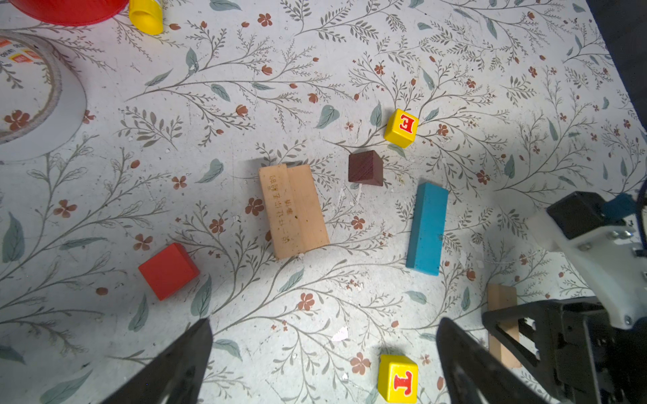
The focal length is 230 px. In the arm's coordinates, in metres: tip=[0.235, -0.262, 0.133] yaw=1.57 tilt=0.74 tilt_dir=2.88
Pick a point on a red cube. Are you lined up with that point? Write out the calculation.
Red cube: pixel (169, 270)
Where the gripper would land, going straight down: (291, 294)
Offset right in the image ≈ -0.097 m
Offset up in the image ≈ 0.022 m
Image right, in the arm's axes = (cos(yaw), sin(yaw)) = (cos(1.57), sin(1.57)) = (0.001, 1.000)
Image up, in the arm's axes = (-sin(yaw), cos(yaw)) = (-1.000, 0.001)
Move = offset right × image right + offset up × image up = -0.097 × (0.001, 1.000) + 0.022 × (-1.000, 0.001) = (-0.022, -0.097) m
New position = tip + move = (0.235, -0.262) + (-0.022, -0.097) = (0.213, -0.359) m
Distance to move = √((-0.022)² + (-0.097)²) = 0.099 m
Lined up (within 0.02 m)? 0.099 ≥ 0.02, so no
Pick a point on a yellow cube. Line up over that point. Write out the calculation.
Yellow cube: pixel (398, 369)
Where the gripper would land, going straight down: (291, 294)
Offset right in the image ≈ 0.094 m
Offset up in the image ≈ -0.060 m
Image right, in the arm's axes = (cos(yaw), sin(yaw)) = (cos(1.57), sin(1.57)) = (0.001, 1.000)
Image up, in the arm's axes = (-sin(yaw), cos(yaw)) = (-1.000, 0.001)
Move = offset right × image right + offset up × image up = 0.094 × (0.001, 1.000) + (-0.060) × (-1.000, 0.001) = (0.060, 0.094) m
New position = tip + move = (0.235, -0.262) + (0.060, 0.094) = (0.295, -0.168) m
Distance to move = √(0.060² + 0.094²) = 0.112 m
Lined up to begin with (within 0.02 m)? 0.112 ≥ 0.02, so no
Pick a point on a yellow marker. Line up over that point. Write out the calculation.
Yellow marker: pixel (145, 14)
Where the gripper would land, going straight down: (291, 294)
Offset right in the image ≈ -0.141 m
Offset up in the image ≈ 0.232 m
Image right, in the arm's axes = (cos(yaw), sin(yaw)) = (cos(1.57), sin(1.57)) = (0.001, 1.000)
Image up, in the arm's axes = (-sin(yaw), cos(yaw)) = (-1.000, 0.001)
Move = offset right × image right + offset up × image up = -0.141 × (0.001, 1.000) + 0.232 × (-1.000, 0.001) = (-0.232, -0.141) m
New position = tip + move = (0.235, -0.262) + (-0.232, -0.141) = (0.003, -0.403) m
Distance to move = √((-0.232)² + (-0.141)²) = 0.271 m
Lined up to begin with (within 0.02 m)? 0.271 ≥ 0.02, so no
